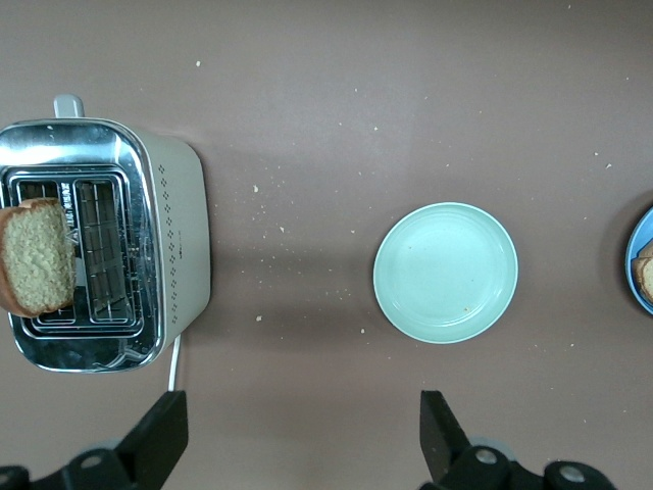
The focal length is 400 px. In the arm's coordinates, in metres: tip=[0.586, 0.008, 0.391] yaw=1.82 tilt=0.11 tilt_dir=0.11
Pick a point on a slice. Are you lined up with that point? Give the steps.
Slice: at (37, 254)
Spot straight below the gripper: (326, 239)
Error right in the image ≈ -0.260 m
Error up in the image ≈ 0.023 m, ignoring height (the point only appears below the landing spot because of the viewpoint)
Image right, in the arm's axes = (cos(yaw), sin(yaw)) = (cos(1.82), sin(1.82)) = (-0.247, 0.969)
Image up, in the arm's axes = (-sin(yaw), cos(yaw)) = (-0.969, -0.247)
Move = error right × image right + error up × image up = -0.260 × (-0.247, 0.969) + 0.023 × (-0.969, -0.247) = (0.042, -0.258) m
New position = tip + move = (0.586, 0.008) + (0.042, -0.258) = (0.628, -0.250) m
Length of the move = √(0.042² + (-0.258)²) = 0.261 m
Lined up (within 0.02 m)? 0.261 ≥ 0.02, so no
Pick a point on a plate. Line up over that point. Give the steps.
Plate: at (445, 264)
Spot straight below the gripper: (326, 239)
Error right in the image ≈ 0.166 m
Error up in the image ≈ -0.038 m
Image right, in the arm's axes = (cos(yaw), sin(yaw)) = (cos(1.82), sin(1.82)) = (-0.247, 0.969)
Image up, in the arm's axes = (-sin(yaw), cos(yaw)) = (-0.969, -0.247)
Move = error right × image right + error up × image up = 0.166 × (-0.247, 0.969) + (-0.038) × (-0.969, -0.247) = (-0.004, 0.170) m
New position = tip + move = (0.586, 0.008) + (-0.004, 0.170) = (0.582, 0.178) m
Length of the move = √((-0.004)² + 0.170²) = 0.170 m
Lined up before the move (within 0.02 m)? 0.170 ≥ 0.02, so no
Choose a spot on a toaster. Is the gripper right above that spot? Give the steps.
Toaster: at (128, 184)
Spot straight below the gripper: (326, 239)
Error right in the image ≈ -0.177 m
Error up in the image ≈ 0.084 m
Image right, in the arm's axes = (cos(yaw), sin(yaw)) = (cos(1.82), sin(1.82)) = (-0.247, 0.969)
Image up, in the arm's axes = (-sin(yaw), cos(yaw)) = (-0.969, -0.247)
Move = error right × image right + error up × image up = -0.177 × (-0.247, 0.969) + 0.084 × (-0.969, -0.247) = (-0.038, -0.192) m
New position = tip + move = (0.586, 0.008) + (-0.038, -0.192) = (0.548, -0.184) m
Length of the move = √((-0.038)² + (-0.192)²) = 0.196 m
Lined up (within 0.02 m)? 0.196 ≥ 0.02, so no
